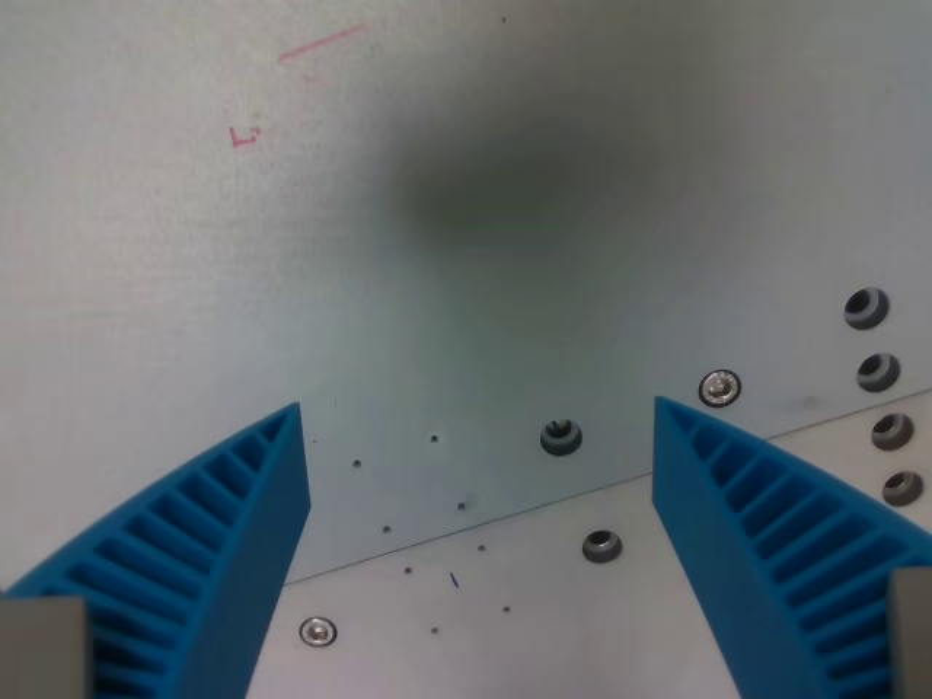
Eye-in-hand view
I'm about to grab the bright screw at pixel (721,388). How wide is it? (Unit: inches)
0.6 inches
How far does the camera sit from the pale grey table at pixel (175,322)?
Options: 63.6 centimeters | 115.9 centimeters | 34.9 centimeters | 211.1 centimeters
34.9 centimeters
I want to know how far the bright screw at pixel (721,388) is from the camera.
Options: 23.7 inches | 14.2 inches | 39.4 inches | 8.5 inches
14.2 inches
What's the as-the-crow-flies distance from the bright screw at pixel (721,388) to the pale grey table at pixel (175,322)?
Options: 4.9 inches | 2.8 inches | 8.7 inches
8.7 inches
